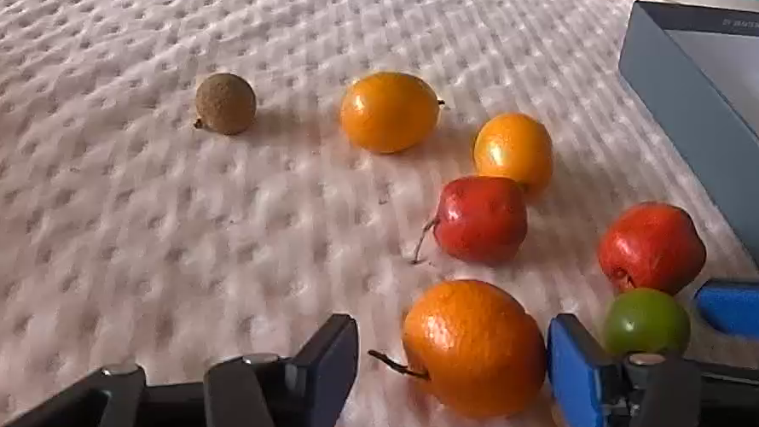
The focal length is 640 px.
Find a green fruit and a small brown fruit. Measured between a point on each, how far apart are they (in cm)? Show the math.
Green fruit: at (642, 318), depth ≈ 18.1 cm
Small brown fruit: at (225, 102), depth ≈ 24.5 cm
Offset across the image ≈ 16.5 cm
Depth offset = 24.5 − 18.1 = 6.4 cm
Distance = √(offset across the image² + depth offset²) = √(16.5² + 6.4²) = 17.7 cm
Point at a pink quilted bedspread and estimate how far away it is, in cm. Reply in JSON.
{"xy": [2, 206], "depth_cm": 19.9}
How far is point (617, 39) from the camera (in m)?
0.37
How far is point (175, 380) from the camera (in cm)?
16.3
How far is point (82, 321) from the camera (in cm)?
17.1
